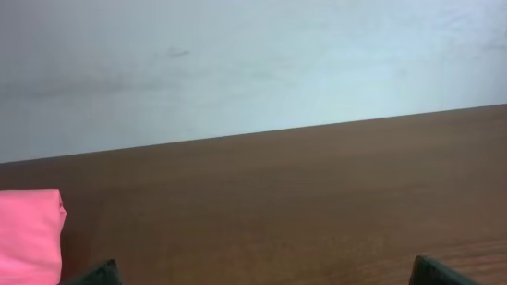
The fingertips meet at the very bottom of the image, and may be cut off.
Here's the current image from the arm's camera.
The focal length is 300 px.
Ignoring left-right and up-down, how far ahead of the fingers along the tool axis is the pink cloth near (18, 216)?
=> 193 mm.
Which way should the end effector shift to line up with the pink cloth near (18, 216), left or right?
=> Left.
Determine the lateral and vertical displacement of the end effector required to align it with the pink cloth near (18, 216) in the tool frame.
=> 271 mm to the left, 118 mm down.
